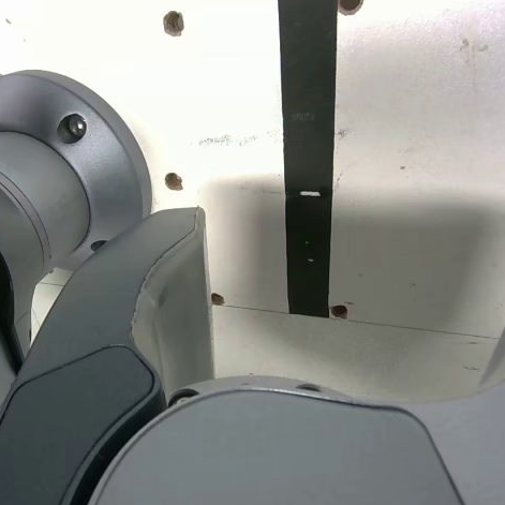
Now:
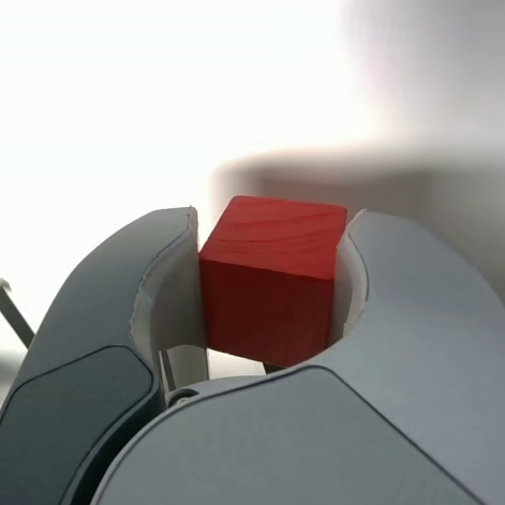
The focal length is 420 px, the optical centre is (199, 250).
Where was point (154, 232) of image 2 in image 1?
moved
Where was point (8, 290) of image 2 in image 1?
[348, 12]
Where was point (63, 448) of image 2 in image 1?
on the gripper
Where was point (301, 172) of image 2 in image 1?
out of view
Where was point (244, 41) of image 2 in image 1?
out of view
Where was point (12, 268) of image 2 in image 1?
out of view
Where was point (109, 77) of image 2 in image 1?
out of view
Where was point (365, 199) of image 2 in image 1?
out of view
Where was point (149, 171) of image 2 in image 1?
out of view
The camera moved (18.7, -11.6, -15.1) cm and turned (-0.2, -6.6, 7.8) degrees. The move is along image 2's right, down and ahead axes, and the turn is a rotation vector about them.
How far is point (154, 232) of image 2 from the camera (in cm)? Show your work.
Same point in image 1: it moved, so can't triangulate
Depth by eye ≈ 10.5 cm
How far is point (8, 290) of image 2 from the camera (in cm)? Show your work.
Same point in image 1: (348, 12)
Lens distortion: small
Corrected for the turn = (348, 12) rotated by (0.2, 6.6, -7.8) degrees = (369, -23)
Disparity in x = 369 − 8 = 361 px
Pixels from centre = 369 − 199 = 170 px
Depth = (focal length × move right − pixels from centre × move ahead) ÷ disparity = (420 × 18.7 − 170 × (-15.1)) ÷ 361 = (7854 − (-2567)) ÷ 361 = 10421 ÷ 361 = 28.9 cm
